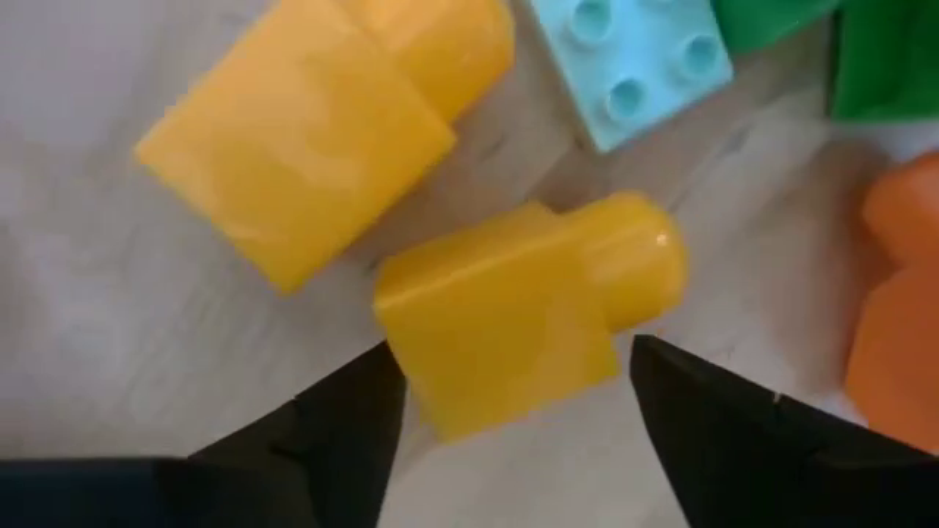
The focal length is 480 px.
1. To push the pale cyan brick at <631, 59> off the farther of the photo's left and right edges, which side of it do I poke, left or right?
Right
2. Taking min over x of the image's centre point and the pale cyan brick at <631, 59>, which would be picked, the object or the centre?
The centre
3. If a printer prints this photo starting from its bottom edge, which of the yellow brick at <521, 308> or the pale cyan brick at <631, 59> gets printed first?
The yellow brick
